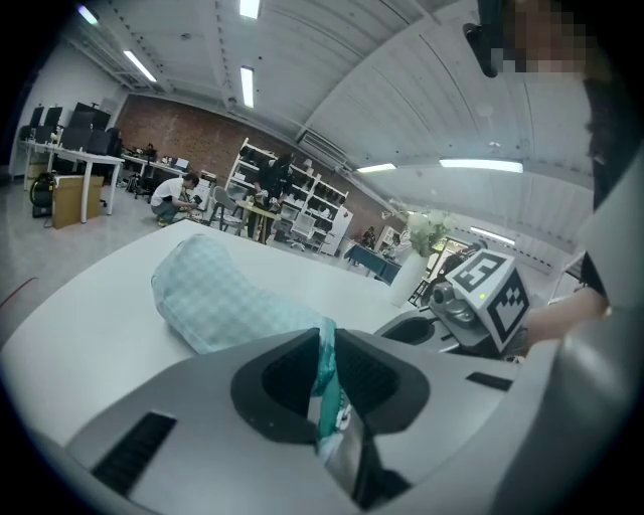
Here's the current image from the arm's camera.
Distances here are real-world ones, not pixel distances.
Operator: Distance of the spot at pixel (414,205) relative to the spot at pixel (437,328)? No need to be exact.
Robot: Roughly 578cm.
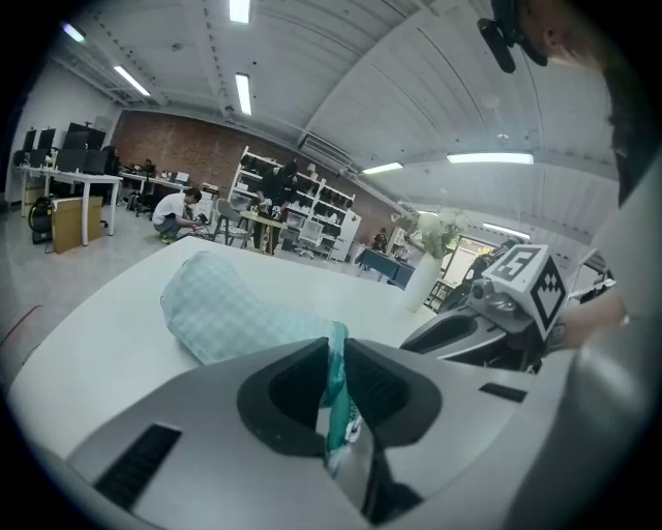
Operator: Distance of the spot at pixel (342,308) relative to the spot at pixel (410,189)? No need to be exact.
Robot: Roughly 505cm.
